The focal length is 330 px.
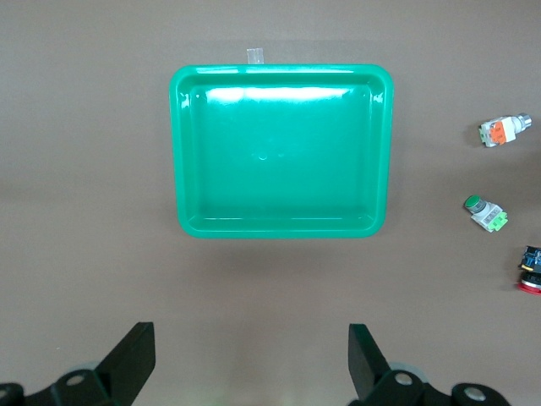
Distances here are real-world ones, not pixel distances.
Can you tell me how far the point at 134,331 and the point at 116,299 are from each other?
51.5 centimetres

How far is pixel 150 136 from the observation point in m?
0.525

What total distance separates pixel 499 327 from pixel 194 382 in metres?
0.583

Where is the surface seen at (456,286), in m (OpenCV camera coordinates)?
(0.328, 0.143, 0.583)

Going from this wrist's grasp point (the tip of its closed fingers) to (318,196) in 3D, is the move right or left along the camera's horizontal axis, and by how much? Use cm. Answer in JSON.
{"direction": "right", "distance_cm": 8.5}

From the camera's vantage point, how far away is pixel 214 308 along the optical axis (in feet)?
1.942

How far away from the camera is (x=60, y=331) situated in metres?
0.603

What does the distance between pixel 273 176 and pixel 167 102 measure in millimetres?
203

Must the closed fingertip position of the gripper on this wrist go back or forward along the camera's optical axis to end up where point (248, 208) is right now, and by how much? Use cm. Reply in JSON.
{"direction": "forward", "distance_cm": 38.6}

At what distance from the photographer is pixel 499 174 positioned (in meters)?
0.540

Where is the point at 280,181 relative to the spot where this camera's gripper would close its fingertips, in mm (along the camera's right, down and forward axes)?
(22, -104, 376)

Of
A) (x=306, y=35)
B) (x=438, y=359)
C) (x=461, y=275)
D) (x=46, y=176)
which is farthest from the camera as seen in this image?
(x=438, y=359)

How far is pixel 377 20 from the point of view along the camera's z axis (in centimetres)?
48.6

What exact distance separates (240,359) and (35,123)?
21.14 inches

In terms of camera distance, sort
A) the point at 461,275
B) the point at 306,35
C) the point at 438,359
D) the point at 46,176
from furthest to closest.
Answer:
the point at 438,359 → the point at 461,275 → the point at 46,176 → the point at 306,35

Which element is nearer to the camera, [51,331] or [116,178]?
[116,178]

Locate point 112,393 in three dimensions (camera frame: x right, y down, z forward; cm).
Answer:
(-5.4, 6.3, 11.0)

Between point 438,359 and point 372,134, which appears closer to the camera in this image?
point 372,134

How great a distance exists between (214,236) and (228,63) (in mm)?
270

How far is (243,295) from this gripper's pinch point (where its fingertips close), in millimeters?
435

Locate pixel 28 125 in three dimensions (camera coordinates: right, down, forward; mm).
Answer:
(-392, -130, 520)

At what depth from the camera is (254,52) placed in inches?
19.52

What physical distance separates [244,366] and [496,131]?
590 millimetres

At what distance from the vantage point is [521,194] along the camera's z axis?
547mm

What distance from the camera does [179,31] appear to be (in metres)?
0.490

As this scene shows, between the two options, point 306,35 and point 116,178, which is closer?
point 306,35

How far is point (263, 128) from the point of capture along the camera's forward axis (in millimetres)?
521
